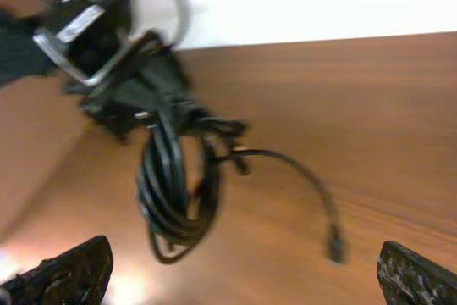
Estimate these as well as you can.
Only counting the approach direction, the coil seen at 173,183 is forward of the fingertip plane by 0.072m.
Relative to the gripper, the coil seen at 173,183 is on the left.
